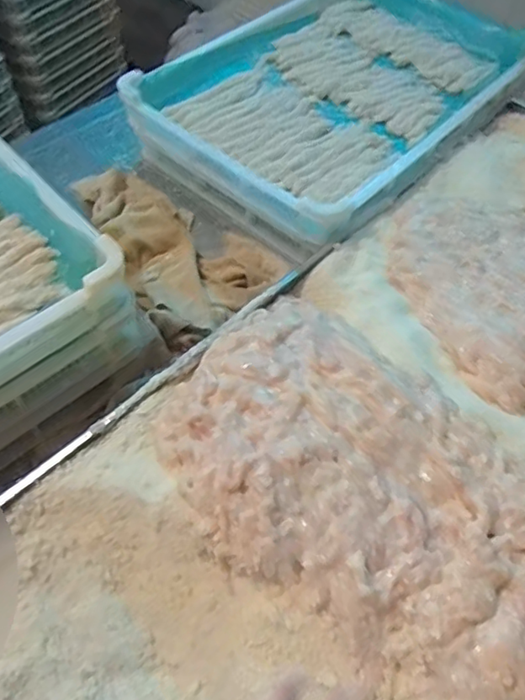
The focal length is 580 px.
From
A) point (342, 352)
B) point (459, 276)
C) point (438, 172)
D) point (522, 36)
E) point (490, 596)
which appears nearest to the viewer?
point (490, 596)

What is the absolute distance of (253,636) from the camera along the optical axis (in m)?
0.494

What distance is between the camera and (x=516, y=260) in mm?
661

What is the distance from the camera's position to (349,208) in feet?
2.295

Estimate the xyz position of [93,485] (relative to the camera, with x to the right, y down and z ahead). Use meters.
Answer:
(-0.151, 0.120, 0.535)

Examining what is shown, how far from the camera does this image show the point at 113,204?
80.1cm

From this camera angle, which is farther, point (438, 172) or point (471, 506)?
point (438, 172)

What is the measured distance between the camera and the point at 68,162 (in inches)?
37.79

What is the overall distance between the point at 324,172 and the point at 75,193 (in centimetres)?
37.5

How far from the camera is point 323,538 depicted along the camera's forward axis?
49.4cm

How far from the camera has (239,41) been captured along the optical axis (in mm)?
932

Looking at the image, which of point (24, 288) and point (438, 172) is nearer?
point (24, 288)

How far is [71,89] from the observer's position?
203.5cm

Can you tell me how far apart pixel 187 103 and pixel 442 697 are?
2.651 feet

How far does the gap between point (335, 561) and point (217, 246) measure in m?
0.460

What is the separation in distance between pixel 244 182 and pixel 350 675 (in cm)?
57.3

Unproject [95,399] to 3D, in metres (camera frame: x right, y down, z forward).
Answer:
(-0.181, 0.052, 0.643)

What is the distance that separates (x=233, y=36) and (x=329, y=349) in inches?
24.40

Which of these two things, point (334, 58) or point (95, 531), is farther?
point (334, 58)

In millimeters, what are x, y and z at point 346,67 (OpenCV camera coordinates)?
(137, -463, 929)

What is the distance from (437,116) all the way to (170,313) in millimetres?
509

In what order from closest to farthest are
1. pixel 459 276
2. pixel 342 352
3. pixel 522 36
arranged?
pixel 342 352, pixel 459 276, pixel 522 36

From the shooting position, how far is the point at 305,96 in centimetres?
89.0
